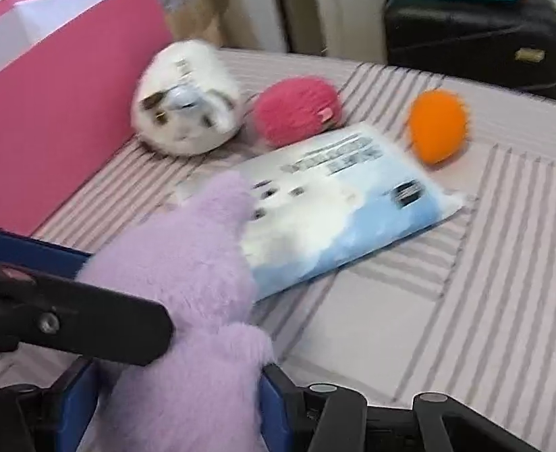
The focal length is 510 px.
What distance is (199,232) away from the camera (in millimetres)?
165

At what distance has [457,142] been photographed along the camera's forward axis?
0.924ft

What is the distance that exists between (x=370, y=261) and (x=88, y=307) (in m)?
0.17

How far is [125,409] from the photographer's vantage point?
12.8cm

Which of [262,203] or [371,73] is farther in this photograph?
[371,73]

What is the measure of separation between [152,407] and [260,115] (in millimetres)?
214

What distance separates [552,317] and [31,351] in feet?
0.85

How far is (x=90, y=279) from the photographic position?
16.3 centimetres

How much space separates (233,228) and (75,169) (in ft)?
0.64

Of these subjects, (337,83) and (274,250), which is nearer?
(274,250)

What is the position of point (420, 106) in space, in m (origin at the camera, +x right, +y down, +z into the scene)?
(0.087, -0.071, 0.288)

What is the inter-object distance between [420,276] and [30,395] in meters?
0.19

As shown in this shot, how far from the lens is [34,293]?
98mm

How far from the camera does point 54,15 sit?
409 millimetres

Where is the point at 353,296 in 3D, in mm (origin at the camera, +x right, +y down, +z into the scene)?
(36, 33, 234)

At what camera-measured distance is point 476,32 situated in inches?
29.54

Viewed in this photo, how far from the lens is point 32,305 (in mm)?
96

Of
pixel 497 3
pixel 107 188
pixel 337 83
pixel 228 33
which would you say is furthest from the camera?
pixel 228 33

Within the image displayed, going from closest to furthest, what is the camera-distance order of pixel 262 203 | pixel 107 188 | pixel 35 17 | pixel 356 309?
pixel 356 309
pixel 262 203
pixel 107 188
pixel 35 17

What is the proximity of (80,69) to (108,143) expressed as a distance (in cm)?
6.1

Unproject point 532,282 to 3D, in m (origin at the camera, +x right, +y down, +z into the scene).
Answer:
(0.126, 0.025, 0.224)

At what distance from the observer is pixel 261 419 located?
0.419 feet

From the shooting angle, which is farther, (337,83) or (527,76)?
(527,76)
